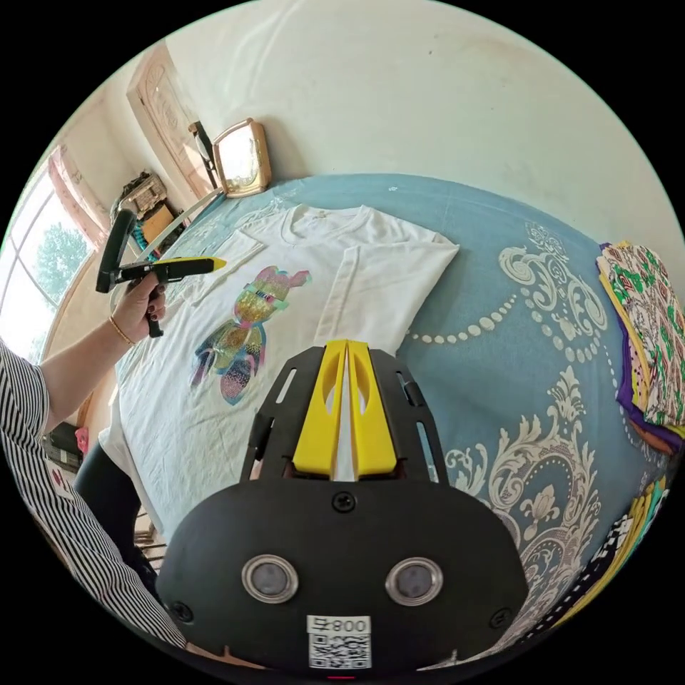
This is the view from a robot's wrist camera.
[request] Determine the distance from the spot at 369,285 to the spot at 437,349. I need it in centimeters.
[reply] approx 16.2 cm
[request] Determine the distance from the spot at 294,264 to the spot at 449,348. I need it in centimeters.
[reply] approx 35.4 cm
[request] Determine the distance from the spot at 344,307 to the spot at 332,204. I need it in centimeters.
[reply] approx 42.8 cm
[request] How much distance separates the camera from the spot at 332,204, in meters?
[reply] It's about 0.525 m away.
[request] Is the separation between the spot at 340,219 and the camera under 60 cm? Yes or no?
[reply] yes
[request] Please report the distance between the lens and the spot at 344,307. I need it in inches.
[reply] The camera is 12.7 in from the spot at 344,307.
